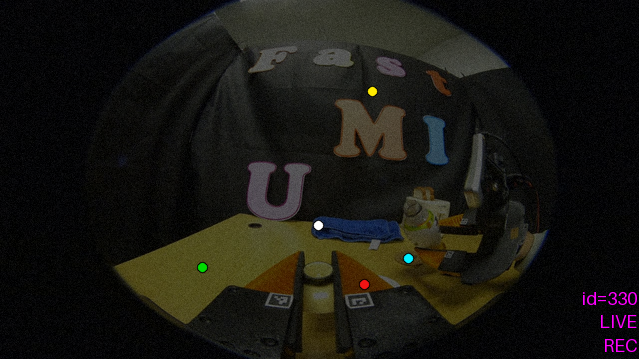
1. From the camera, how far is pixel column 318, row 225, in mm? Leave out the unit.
559
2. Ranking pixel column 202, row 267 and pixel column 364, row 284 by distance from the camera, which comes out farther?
pixel column 202, row 267
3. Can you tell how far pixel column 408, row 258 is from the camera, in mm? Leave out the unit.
339
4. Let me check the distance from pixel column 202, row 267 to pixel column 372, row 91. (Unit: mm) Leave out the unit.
989
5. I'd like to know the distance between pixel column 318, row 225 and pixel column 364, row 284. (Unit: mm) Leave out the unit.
482
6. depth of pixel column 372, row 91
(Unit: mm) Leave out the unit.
653
